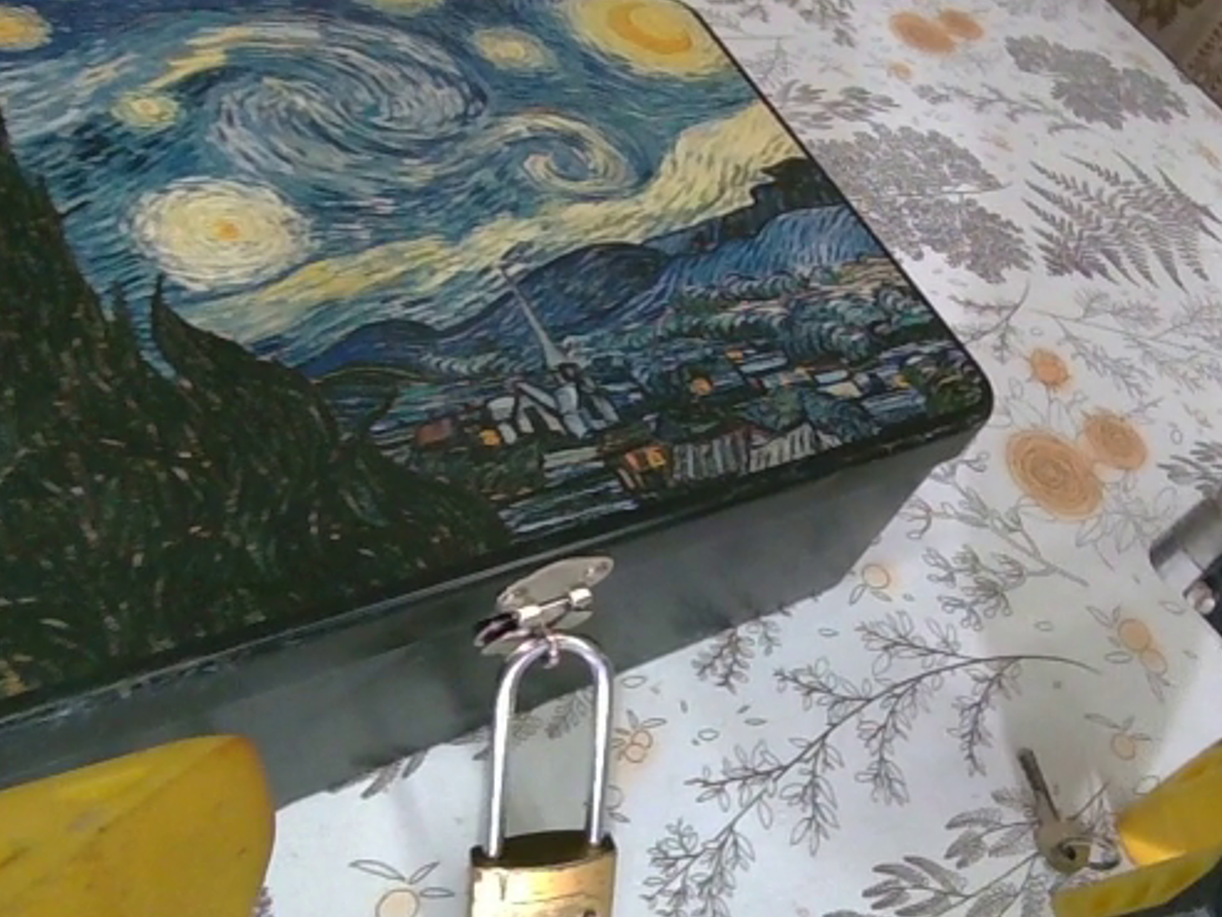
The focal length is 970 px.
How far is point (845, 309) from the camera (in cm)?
23.8
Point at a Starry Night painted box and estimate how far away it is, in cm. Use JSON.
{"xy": [356, 306], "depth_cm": 19.1}
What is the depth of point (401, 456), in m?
0.174
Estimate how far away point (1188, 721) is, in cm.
30.5
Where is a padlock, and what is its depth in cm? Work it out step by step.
Location: (537, 885)
Opposite edges: (486, 806), (605, 811)
Size in pixels = sqrt((605 - 486)^2 + (811 - 806)^2) = 119 px
True size ≈ 2.5 cm
Distance = focal length * true size / size in pixels = 970 * 2.5 / 119 = 20.4 cm
